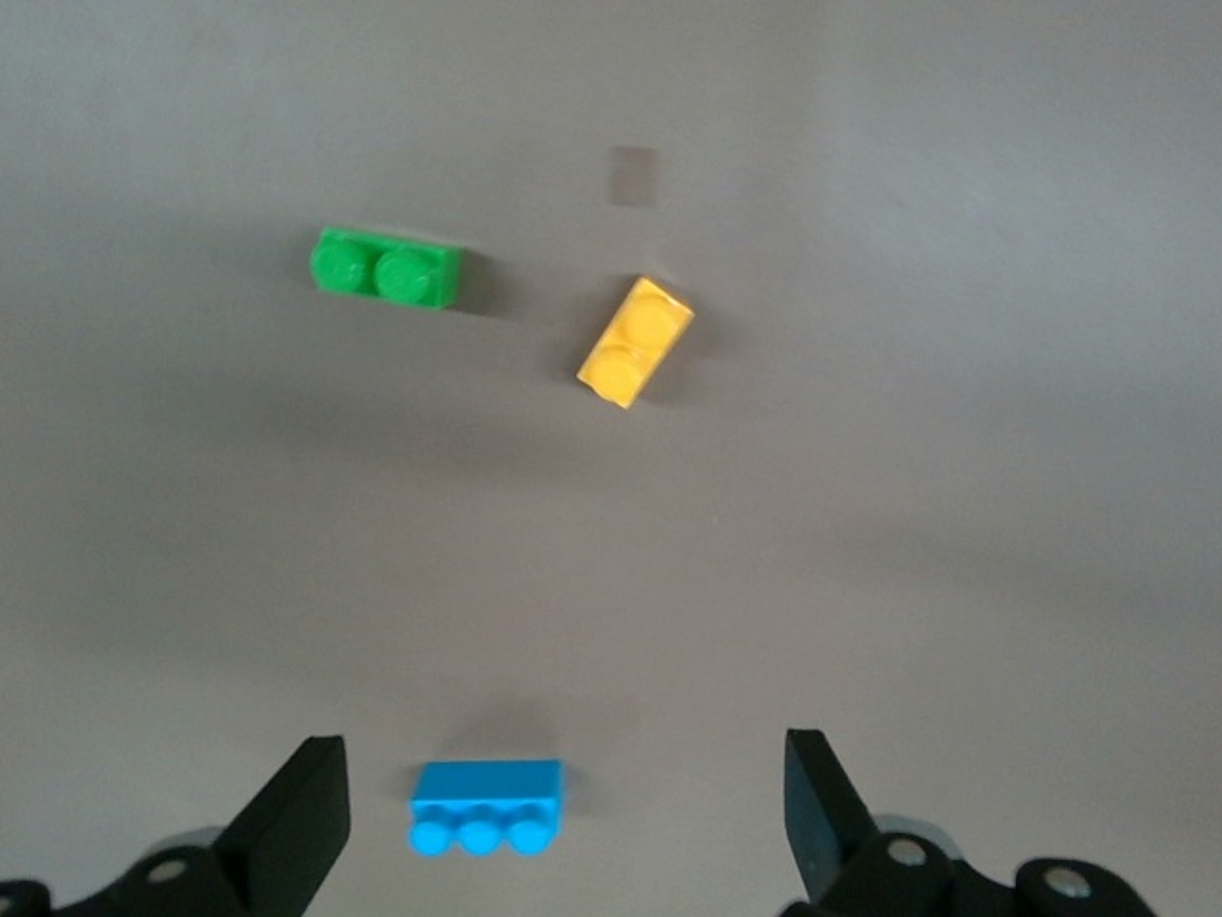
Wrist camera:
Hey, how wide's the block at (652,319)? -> Close to 3.1 cm.
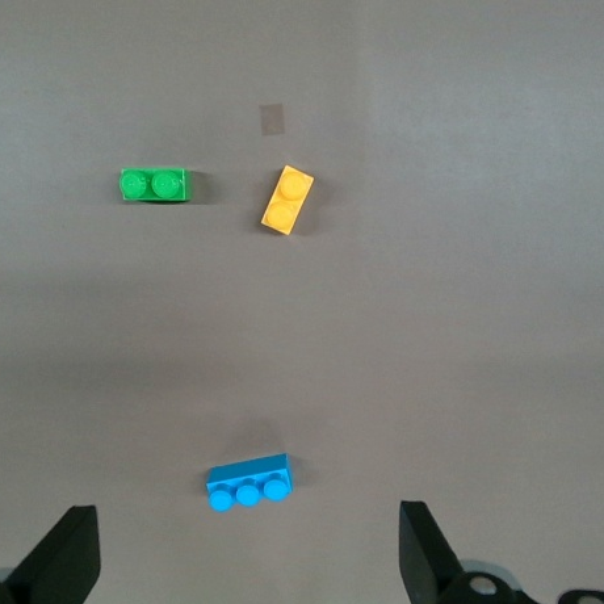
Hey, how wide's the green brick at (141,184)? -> Close to 3.2 cm.
